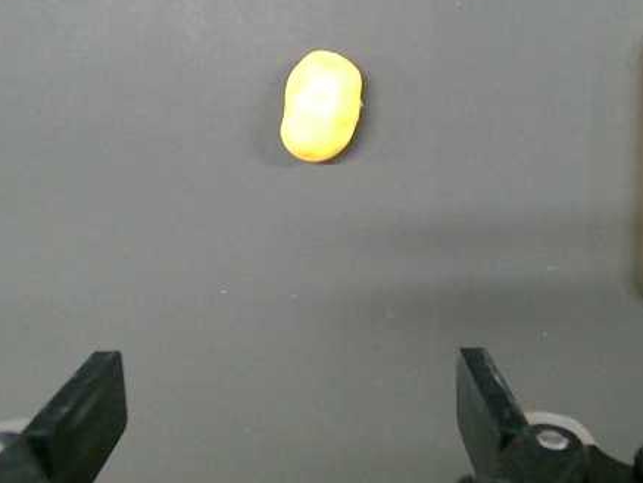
claw tip to the small oval yellow-tan potato distance: 13.2 inches
